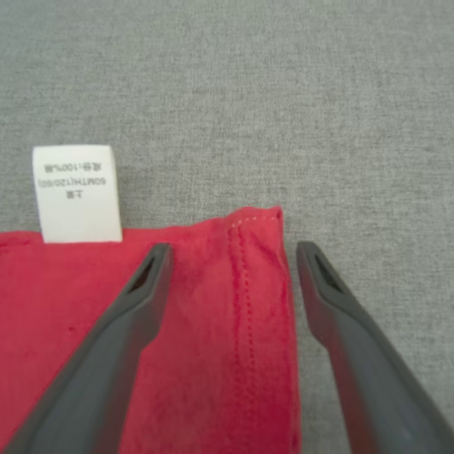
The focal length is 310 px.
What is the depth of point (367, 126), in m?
0.127
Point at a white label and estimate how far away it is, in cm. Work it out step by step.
Pixel: (74, 168)
Opposite edges: (71, 145), (81, 241)
Span in the image = √((81 - 71)² + (241 - 145)²) = 97 px
True span ≈ 3.3 cm
Depth = focal length · true span / span in the image = 310 · 3.3 / 97 = 10.5 cm
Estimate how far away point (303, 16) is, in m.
0.151
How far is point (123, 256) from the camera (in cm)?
10.9
